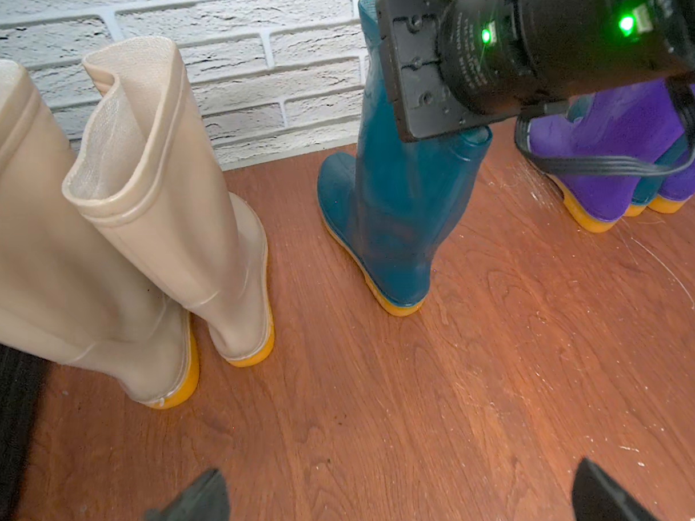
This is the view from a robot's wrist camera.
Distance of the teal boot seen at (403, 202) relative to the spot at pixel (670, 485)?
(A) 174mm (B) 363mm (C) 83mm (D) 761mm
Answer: (B) 363mm
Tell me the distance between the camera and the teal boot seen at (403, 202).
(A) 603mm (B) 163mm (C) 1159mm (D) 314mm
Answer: (D) 314mm
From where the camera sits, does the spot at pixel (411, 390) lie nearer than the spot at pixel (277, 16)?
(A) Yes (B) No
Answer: (A) Yes
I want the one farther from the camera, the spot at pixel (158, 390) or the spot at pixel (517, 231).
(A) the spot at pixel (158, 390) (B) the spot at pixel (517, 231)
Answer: (B) the spot at pixel (517, 231)
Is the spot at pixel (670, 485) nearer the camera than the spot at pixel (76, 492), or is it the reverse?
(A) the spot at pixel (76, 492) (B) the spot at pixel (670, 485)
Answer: (B) the spot at pixel (670, 485)
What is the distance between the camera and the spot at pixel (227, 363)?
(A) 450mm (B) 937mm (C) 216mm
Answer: (A) 450mm
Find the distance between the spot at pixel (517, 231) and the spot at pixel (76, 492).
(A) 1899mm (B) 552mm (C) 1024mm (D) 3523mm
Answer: (B) 552mm
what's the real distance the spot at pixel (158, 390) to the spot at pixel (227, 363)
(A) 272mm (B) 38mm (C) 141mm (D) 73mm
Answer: (D) 73mm
